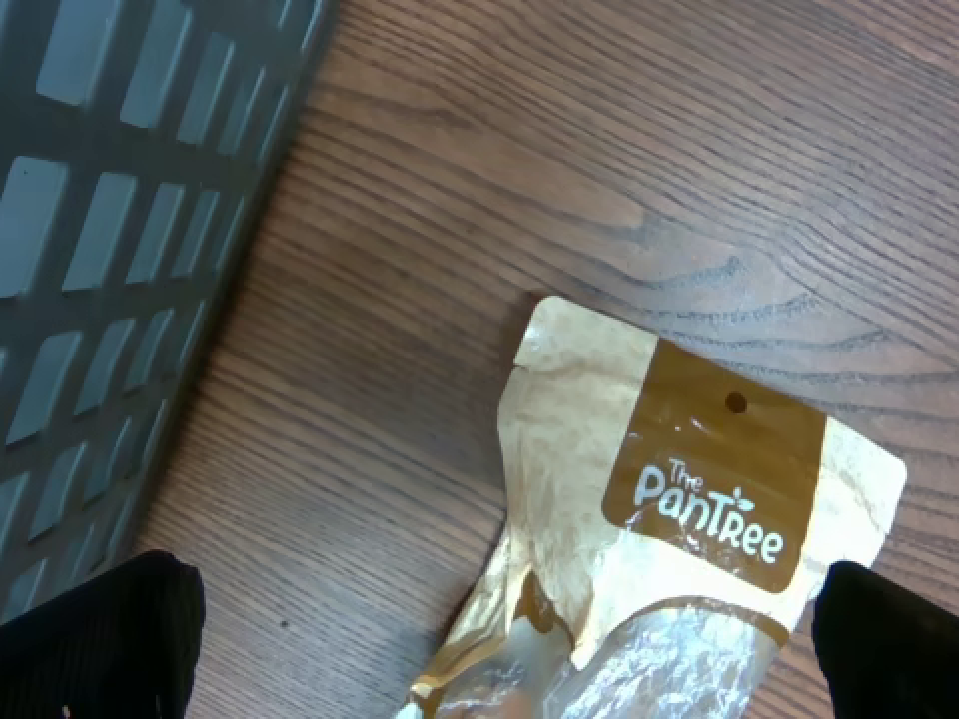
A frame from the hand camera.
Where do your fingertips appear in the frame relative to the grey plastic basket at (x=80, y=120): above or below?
Below.
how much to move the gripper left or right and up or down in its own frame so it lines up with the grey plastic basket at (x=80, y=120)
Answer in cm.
Left by 7.3 cm, up by 6.0 cm.
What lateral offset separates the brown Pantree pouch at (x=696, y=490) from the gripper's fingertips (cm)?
Right by 6.4 cm.
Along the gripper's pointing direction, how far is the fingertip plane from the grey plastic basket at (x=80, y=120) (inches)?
1.9 in.
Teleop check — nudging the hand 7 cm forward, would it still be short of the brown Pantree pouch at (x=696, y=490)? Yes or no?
Yes.
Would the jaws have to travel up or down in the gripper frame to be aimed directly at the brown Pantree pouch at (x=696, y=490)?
Down.
